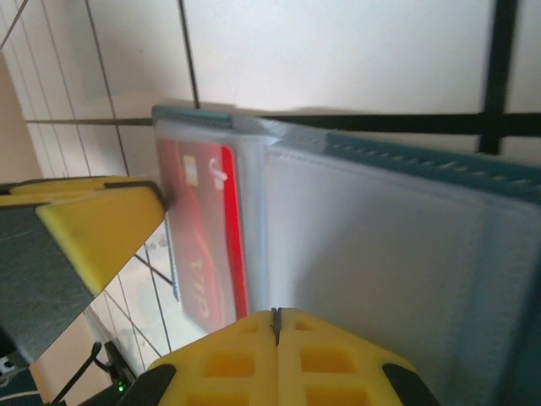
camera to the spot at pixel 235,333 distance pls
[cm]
7.6 cm

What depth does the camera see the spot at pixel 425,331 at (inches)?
2.9 in

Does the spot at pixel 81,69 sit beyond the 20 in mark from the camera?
no

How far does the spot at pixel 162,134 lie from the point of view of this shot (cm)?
13.3 cm

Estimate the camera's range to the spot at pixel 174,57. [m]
0.130 m

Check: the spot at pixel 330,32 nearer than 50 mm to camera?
no

